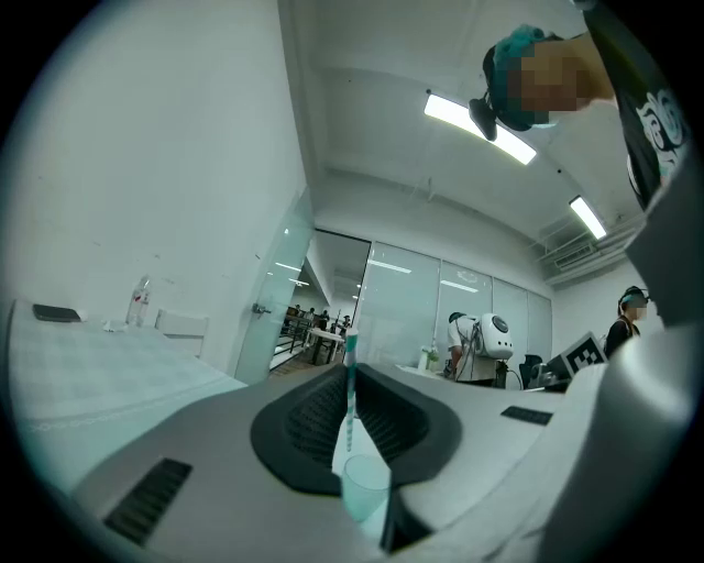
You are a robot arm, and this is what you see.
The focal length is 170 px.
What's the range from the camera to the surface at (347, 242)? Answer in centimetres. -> 251.7 cm
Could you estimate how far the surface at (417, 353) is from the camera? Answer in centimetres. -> 192.0 cm
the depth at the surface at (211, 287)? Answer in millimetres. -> 808 mm
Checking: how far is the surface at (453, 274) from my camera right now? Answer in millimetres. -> 2274 mm
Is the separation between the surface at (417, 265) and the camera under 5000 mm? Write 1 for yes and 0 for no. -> 1
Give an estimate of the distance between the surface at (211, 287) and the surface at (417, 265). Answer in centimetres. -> 231.2 cm
